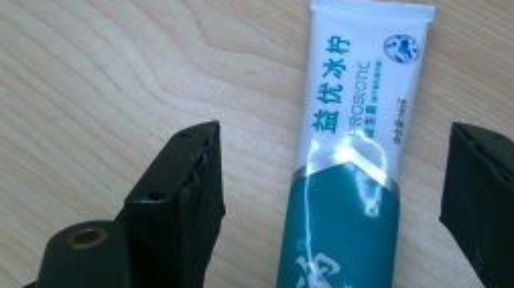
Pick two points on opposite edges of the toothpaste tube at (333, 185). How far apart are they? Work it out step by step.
True size ~ 3.3 cm
Edge pixels: (292, 180), (397, 193)
Size in the image = sqrt((397 - 292)**2 + (193 - 180)**2) = 106 px
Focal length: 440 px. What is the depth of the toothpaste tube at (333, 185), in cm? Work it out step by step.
Depth = focal length * true size / size in the image = 440 * 3.3 / 106 = 13.7 cm
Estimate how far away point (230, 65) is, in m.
0.173
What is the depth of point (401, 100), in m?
0.148
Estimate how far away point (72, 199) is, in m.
0.159
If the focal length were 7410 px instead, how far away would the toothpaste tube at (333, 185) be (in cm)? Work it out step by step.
Depth = focal length * true size / size in the image = 7410 * 3.3 / 106 = 230.7 cm
